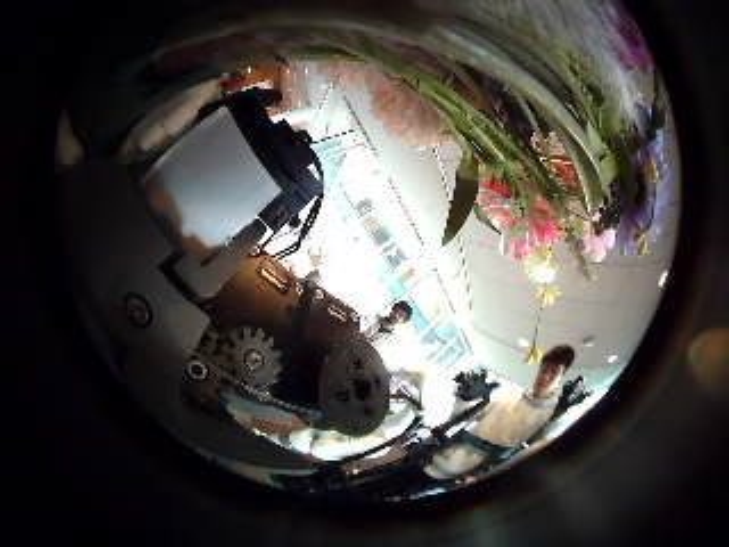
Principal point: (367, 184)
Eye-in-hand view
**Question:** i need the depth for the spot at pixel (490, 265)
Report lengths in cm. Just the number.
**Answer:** 183.6

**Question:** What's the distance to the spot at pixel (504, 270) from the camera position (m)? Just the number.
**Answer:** 1.649

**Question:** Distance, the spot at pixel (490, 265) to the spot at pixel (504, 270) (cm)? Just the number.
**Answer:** 20.8

